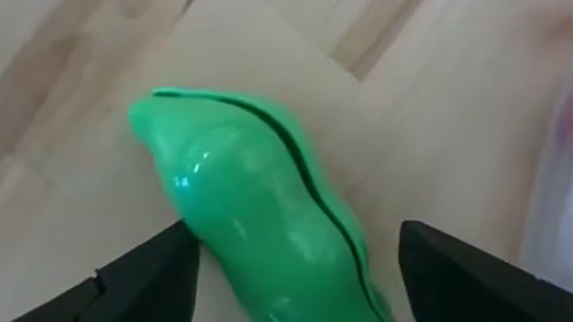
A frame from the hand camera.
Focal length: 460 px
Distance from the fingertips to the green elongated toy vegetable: 16mm.
